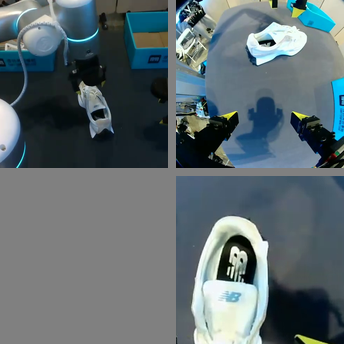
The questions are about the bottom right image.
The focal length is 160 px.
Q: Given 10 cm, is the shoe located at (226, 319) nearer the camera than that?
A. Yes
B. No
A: B
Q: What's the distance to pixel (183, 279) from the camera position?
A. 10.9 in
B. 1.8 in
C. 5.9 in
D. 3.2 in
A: A
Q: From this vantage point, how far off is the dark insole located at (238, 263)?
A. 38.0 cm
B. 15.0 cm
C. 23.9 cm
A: C
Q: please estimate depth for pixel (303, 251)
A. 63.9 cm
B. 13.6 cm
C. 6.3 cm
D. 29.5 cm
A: D
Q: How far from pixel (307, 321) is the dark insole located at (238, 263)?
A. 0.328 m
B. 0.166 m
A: B
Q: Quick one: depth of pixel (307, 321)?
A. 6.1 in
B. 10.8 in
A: B
